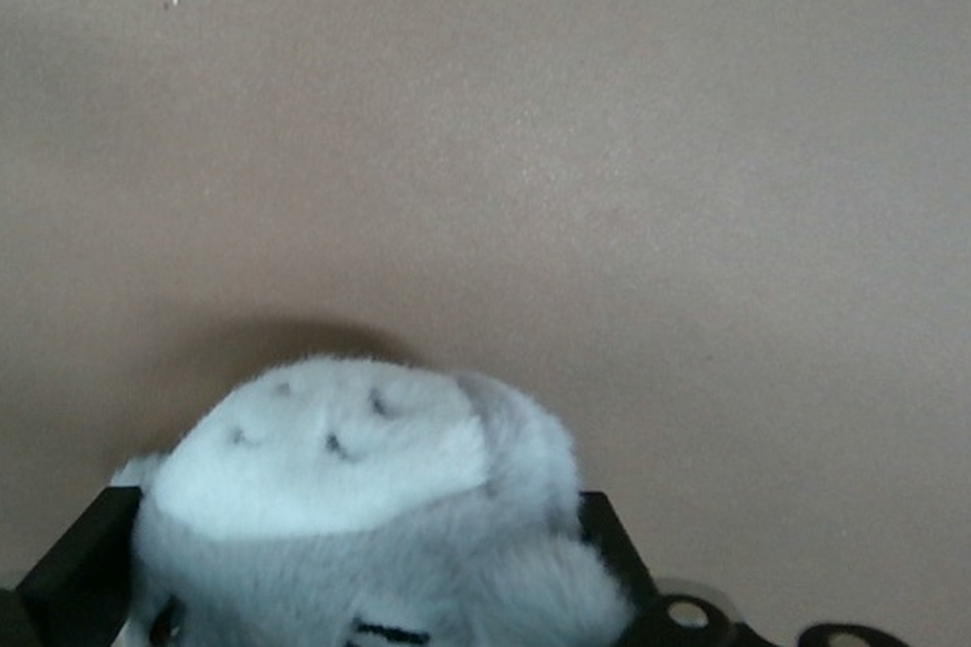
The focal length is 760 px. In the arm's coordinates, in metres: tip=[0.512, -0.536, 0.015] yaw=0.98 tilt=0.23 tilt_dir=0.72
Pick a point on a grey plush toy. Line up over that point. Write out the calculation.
Grey plush toy: pixel (360, 558)
Spot straight below the gripper: (355, 537)
Offset right in the image ≈ -0.005 m
Offset up in the image ≈ 0.021 m (measured in the arm's xy plane; from this camera angle, the point appears below the landing spot)
Image right, in the arm's axes = (cos(yaw), sin(yaw)) = (cos(0.98), sin(0.98)) = (0.557, 0.830)
Image up, in the arm's axes = (-sin(yaw), cos(yaw)) = (-0.830, 0.557)
Move = offset right * image right + offset up * image up = -0.005 * (0.557, 0.830) + 0.021 * (-0.830, 0.557) = (-0.020, 0.008) m
Goal = tip + move = (0.512, -0.536) + (-0.020, 0.008) = (0.492, -0.528) m
Distance to move = sqrt((-0.020)^2 + 0.008^2) = 0.022 m
Lined up to begin with (within 0.02 m)? 0.022 >= 0.02, so no
